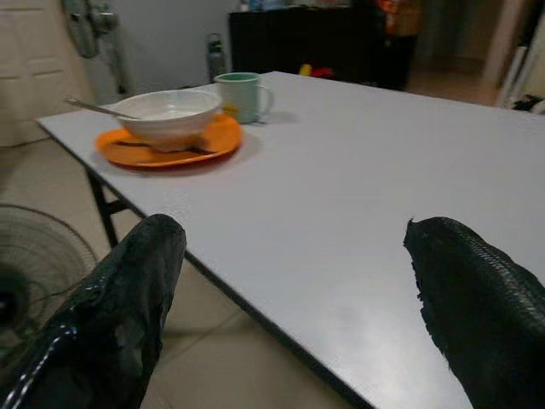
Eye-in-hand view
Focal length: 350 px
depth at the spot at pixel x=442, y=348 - 8.6 centimetres.
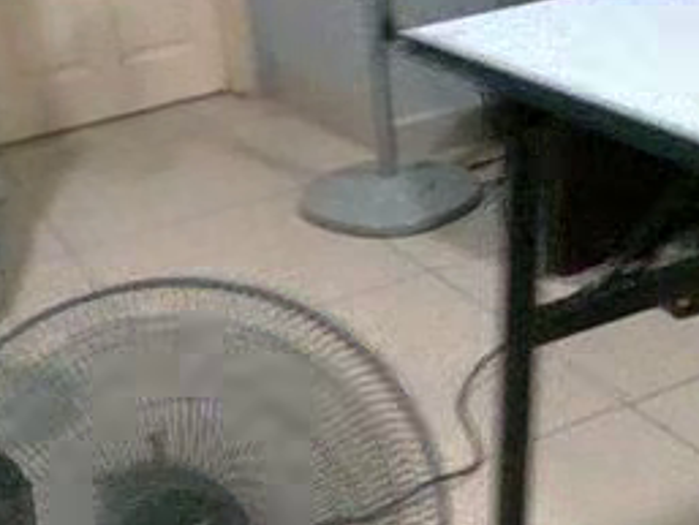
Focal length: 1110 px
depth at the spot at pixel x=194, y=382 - 81.8 centimetres.
